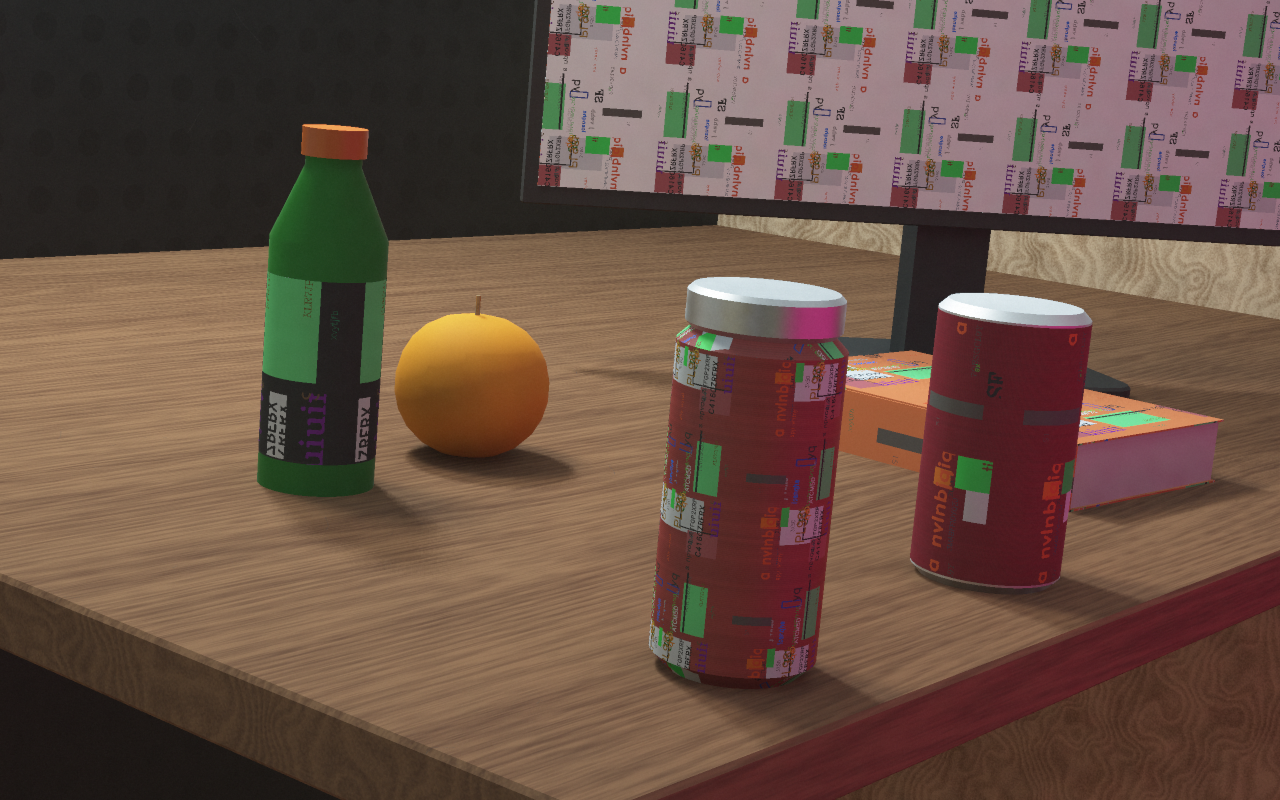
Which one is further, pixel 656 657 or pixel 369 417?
pixel 369 417

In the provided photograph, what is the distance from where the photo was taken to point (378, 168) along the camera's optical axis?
6.148 ft

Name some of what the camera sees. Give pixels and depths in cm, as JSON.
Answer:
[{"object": "bottle", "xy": [324, 325], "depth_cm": 93.3}, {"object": "jar", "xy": [749, 481], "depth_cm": 71.1}]

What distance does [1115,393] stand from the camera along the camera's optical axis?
137.5 cm

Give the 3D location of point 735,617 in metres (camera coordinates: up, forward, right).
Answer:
(-0.076, 0.720, 0.033)

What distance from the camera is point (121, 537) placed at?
0.854m

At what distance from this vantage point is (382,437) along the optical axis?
108.3 centimetres

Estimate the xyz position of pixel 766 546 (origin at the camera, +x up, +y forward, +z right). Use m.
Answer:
(-0.051, 0.716, 0.044)

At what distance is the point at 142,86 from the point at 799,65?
59.0 cm

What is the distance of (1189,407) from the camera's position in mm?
1386

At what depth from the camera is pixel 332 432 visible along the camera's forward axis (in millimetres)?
944

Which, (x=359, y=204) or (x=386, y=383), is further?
(x=386, y=383)

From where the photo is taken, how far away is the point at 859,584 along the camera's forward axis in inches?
34.65

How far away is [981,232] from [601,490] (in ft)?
1.683

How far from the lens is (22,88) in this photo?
1.570 m

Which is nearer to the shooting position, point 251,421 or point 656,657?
point 656,657

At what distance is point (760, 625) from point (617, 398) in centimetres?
53.2

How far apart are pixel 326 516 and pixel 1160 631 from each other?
1.221ft
